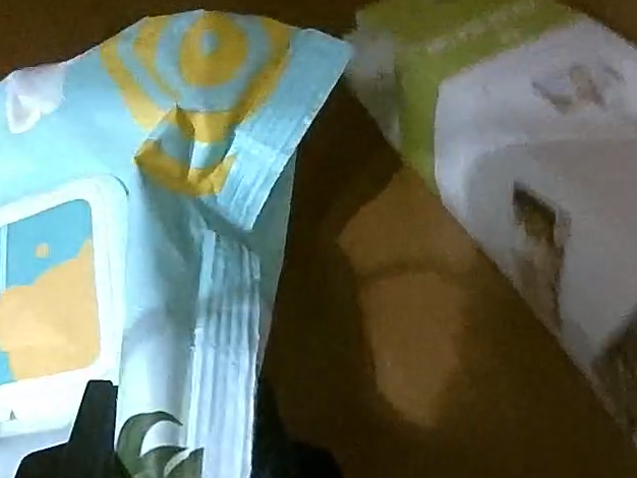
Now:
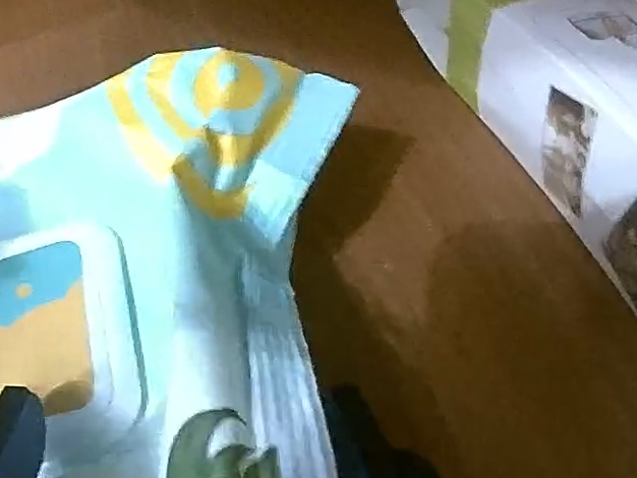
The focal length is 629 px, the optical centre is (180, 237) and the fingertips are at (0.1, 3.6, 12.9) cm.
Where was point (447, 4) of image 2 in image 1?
[392, 70]
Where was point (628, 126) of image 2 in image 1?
[609, 232]
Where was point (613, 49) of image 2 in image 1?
[587, 121]
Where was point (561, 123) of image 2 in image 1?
[530, 228]
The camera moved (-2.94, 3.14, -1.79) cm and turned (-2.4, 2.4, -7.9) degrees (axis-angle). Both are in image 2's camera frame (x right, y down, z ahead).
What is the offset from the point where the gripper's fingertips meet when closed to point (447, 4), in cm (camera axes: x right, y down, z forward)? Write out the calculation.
Same point in image 1: (392, 70)
Lens distortion: too large to triangulate
Depth by eye ≈ 17.4 cm
Right of the camera ≈ 8.3 cm
Down from the camera ≈ -7.3 cm
From the fingertips = (right, down, depth) - fingertips = (8.3, -7.3, 17.4) - (0.1, 3.6, 12.9) = (8.2, -10.9, 4.5) cm
Is that point where the fingertips would close? no
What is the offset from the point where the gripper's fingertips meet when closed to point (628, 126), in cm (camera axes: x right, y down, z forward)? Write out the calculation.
Same point in image 1: (609, 232)
Lens distortion: too large to triangulate
Depth by eye ≈ 11.6 cm
Right of the camera ≈ 10.3 cm
Down from the camera ≈ -2.5 cm
From the fingertips = (right, down, depth) - fingertips = (10.3, -2.5, 11.6) - (0.1, 3.6, 12.9) = (10.2, -6.1, -1.3) cm
Is that point where the fingertips would close? no
